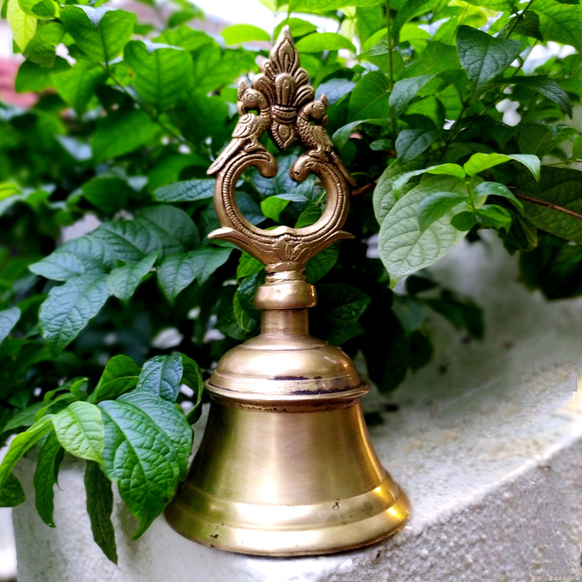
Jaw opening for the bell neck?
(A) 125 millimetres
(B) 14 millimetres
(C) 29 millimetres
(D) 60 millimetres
C
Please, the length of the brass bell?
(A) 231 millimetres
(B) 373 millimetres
A
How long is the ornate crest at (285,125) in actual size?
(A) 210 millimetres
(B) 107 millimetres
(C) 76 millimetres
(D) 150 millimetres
B
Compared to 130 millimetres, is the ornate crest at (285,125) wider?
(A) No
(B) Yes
A
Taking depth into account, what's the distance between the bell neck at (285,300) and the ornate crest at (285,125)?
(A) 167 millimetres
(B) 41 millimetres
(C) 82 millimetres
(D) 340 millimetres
C
